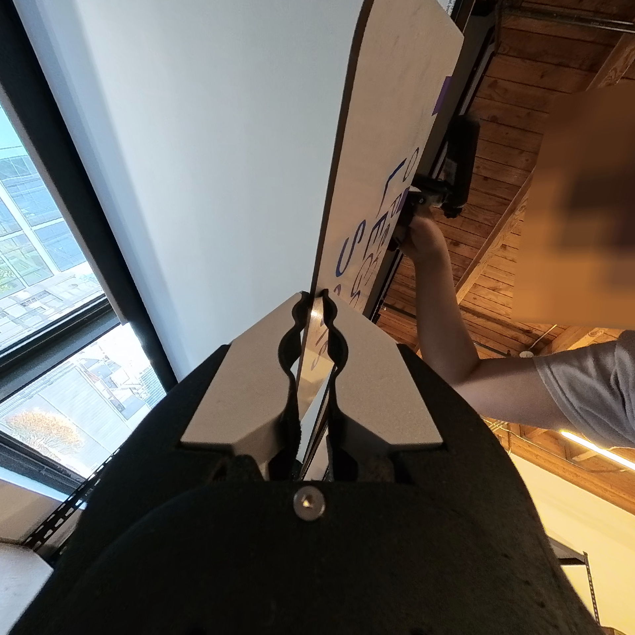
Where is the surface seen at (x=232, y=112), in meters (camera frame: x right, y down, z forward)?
(-0.105, -0.251, 0.326)

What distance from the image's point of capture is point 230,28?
0.27 m

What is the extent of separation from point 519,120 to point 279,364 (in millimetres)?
3089

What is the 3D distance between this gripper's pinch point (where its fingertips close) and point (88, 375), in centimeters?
102.3

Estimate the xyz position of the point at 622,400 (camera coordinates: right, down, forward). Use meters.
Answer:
(0.366, 0.099, 0.319)

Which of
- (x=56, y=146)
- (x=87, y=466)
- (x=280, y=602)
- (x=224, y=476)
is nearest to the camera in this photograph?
(x=280, y=602)

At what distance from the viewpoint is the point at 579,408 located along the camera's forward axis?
359 millimetres

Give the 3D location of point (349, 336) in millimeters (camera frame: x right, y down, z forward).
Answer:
(12, 7, 99)

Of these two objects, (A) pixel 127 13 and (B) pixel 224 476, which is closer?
(B) pixel 224 476

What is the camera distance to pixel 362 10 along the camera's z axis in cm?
7.3

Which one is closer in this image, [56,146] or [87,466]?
[56,146]

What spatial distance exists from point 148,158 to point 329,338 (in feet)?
1.64

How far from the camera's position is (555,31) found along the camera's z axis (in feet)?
5.96

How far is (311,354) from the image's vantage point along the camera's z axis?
0.19 meters

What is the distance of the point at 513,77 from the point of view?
2029 mm

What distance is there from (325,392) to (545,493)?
468.9 centimetres

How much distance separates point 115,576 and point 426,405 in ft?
0.23

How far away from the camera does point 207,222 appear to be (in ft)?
1.50

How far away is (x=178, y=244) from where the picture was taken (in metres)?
0.53

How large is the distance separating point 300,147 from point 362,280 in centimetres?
18.6

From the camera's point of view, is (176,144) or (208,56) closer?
(208,56)

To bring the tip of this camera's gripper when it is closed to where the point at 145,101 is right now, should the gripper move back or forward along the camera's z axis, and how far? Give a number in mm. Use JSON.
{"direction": "forward", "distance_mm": 215}

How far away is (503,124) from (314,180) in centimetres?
281.9

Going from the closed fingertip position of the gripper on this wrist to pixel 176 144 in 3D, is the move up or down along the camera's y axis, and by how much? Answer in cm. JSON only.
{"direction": "up", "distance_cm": 23.9}

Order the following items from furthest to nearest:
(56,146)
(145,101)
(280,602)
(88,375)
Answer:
(88,375) > (56,146) > (145,101) > (280,602)

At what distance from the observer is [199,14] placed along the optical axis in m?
0.28

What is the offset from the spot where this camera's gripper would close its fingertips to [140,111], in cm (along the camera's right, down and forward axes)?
(-25.3, -28.0, 22.9)
